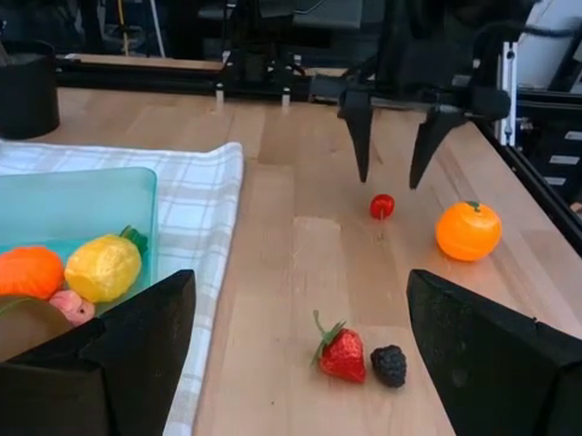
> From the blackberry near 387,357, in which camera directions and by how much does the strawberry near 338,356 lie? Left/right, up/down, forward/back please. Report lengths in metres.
left: 0.035; up: 0.004; back: 0.008
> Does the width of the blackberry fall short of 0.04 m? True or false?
true
